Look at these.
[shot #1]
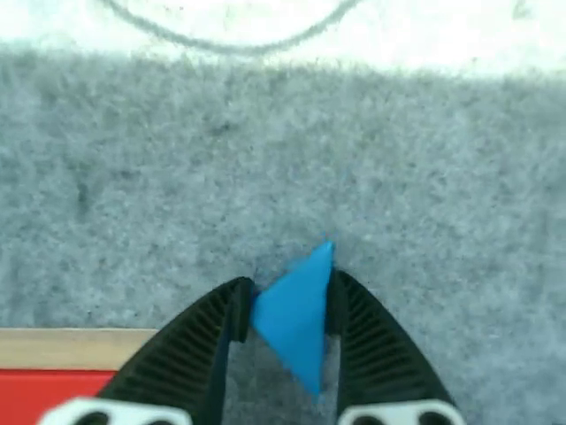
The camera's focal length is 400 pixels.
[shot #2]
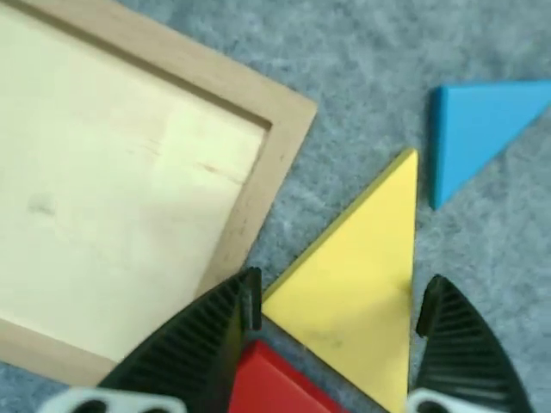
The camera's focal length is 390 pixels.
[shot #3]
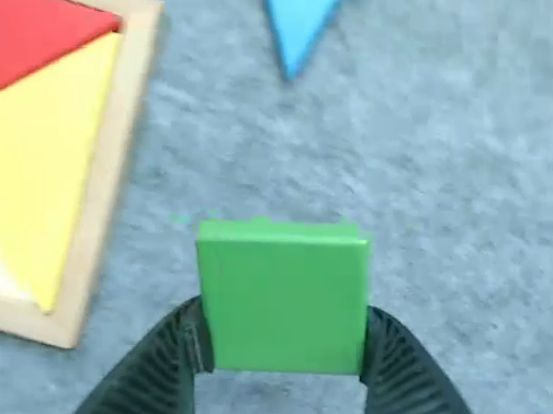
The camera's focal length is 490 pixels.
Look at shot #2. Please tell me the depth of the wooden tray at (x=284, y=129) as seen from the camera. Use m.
0.104 meters

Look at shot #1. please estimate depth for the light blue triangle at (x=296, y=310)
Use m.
0.108 meters

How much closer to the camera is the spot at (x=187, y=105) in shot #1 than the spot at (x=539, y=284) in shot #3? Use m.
0.062 meters

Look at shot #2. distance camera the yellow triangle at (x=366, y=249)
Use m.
0.116 meters

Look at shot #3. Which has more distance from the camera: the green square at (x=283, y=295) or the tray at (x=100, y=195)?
The tray

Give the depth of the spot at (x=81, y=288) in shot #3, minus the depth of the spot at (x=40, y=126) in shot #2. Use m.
0.052 meters

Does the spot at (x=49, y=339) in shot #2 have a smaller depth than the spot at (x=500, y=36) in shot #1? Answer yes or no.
No

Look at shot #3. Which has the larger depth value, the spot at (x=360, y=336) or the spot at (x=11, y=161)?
The spot at (x=11, y=161)

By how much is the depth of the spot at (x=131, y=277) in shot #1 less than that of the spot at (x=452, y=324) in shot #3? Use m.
0.052 meters

